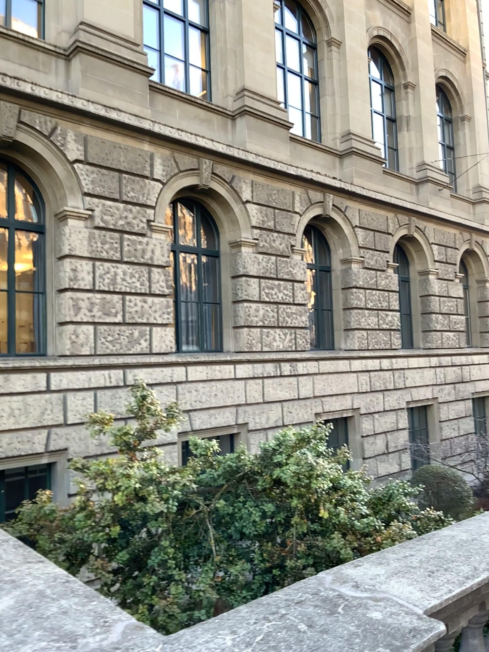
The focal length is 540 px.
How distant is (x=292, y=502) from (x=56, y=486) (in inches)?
61.9

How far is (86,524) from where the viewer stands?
9.05ft

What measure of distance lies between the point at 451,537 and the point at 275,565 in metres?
1.21

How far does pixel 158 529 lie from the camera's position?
8.79 ft

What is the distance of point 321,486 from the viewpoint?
2785 millimetres

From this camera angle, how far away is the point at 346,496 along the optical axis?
2.89 metres

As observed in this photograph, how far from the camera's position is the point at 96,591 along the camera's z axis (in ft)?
8.89

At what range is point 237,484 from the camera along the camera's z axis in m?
3.08

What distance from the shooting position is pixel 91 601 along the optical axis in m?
1.40

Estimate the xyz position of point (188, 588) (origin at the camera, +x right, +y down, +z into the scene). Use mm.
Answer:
(-260, 1274, 2570)

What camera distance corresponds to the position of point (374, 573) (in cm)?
155

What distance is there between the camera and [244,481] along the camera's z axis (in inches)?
122

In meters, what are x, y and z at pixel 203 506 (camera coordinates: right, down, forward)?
(-0.21, 0.99, 2.88)

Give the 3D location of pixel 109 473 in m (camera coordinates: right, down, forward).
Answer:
(-0.64, 0.74, 2.59)
